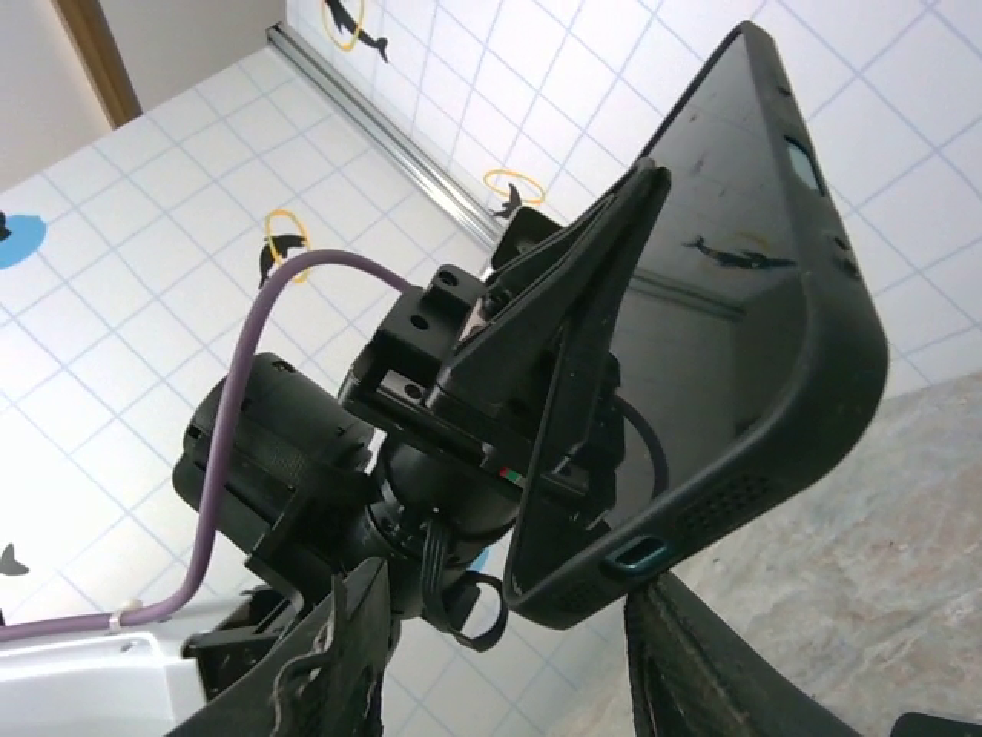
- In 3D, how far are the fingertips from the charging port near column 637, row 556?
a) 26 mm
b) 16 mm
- a)
